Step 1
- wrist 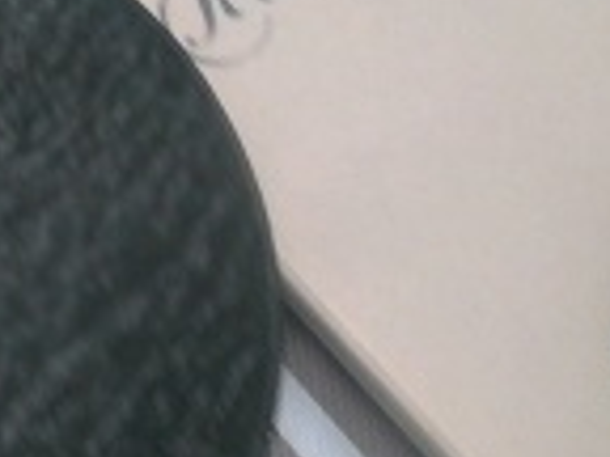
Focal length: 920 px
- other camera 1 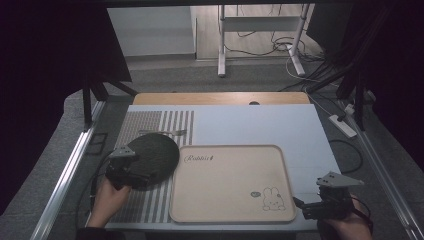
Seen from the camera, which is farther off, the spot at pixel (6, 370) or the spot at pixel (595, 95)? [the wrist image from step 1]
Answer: spot at pixel (595, 95)
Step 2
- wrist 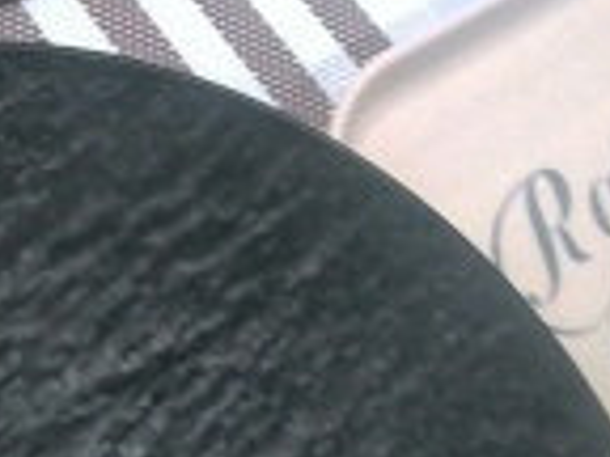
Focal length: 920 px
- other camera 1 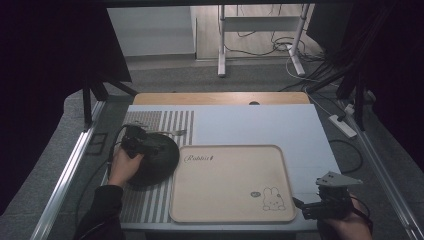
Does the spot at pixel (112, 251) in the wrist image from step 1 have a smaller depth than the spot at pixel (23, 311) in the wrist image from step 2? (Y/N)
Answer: N.
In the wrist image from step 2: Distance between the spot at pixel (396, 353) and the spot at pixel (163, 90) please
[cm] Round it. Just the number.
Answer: 6
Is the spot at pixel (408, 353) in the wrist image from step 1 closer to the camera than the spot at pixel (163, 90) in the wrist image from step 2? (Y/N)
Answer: N.
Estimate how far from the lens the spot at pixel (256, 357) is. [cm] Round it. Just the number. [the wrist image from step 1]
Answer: 17
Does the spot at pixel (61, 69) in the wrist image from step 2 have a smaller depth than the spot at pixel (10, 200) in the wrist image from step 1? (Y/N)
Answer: Y.
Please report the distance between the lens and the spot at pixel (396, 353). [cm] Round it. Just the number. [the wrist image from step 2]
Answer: 16
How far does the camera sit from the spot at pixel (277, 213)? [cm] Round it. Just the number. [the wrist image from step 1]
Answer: 21
